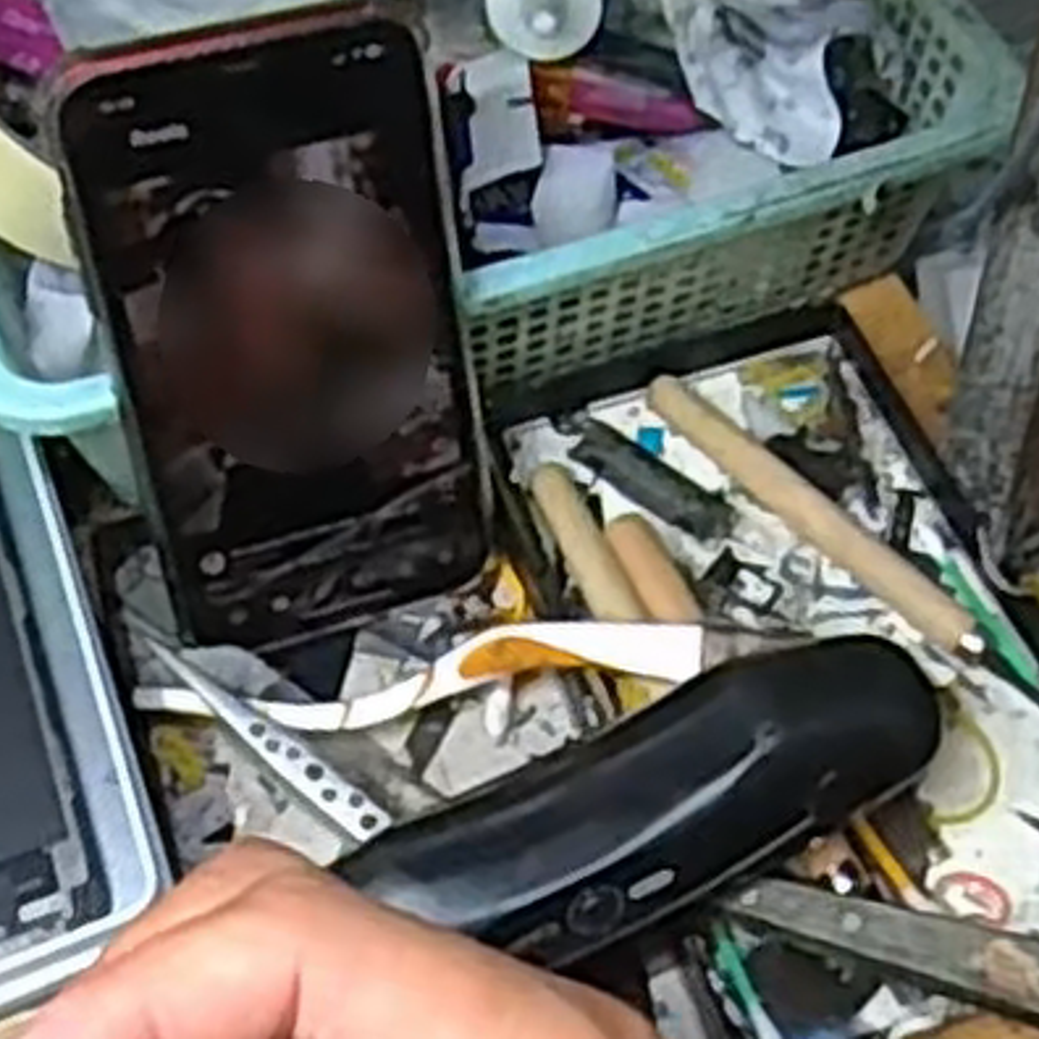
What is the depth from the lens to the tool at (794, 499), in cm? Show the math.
Edge pixels: (650, 383), (980, 653)
Physical size across the line of sight ≈ 10.7 cm
Apparent size = √((980 − 650)² + (653 − 383)²) = 426 px
Focal length ≈ 1710 px
Distance = focal length × physical size / apparent size = 1710 × 10.7 / 426 = 43.0 cm
